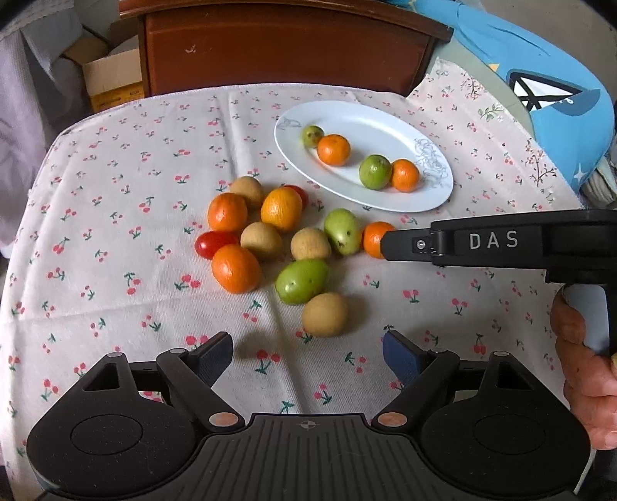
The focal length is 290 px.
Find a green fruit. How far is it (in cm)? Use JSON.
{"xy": [300, 280], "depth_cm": 17.2}
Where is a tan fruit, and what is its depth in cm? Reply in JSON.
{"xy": [309, 244], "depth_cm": 19.0}
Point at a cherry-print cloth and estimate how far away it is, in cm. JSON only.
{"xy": [106, 272], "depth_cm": 17.2}
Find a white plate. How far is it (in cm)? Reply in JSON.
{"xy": [371, 131], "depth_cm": 32.7}
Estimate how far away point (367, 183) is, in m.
0.247
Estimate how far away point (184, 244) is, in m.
0.198
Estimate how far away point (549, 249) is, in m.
0.069
